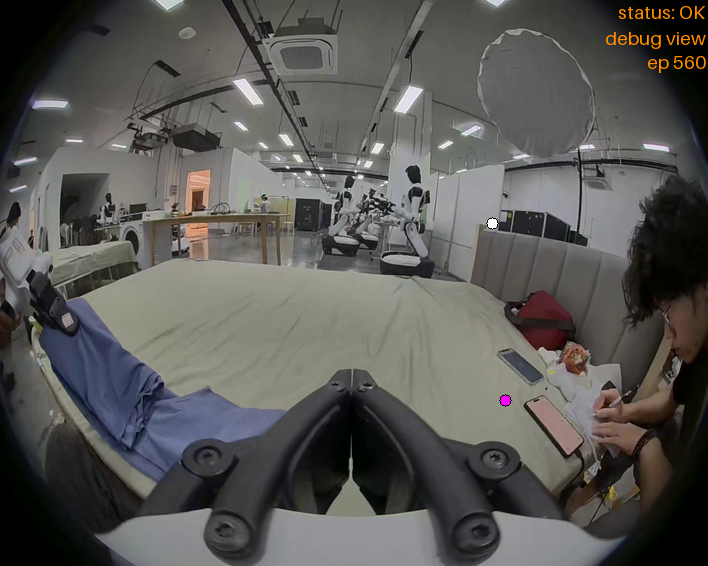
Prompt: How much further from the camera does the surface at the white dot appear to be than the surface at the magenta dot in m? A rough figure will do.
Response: 2.0 metres.

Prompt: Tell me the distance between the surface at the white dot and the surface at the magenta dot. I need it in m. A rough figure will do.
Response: 2.7 metres.

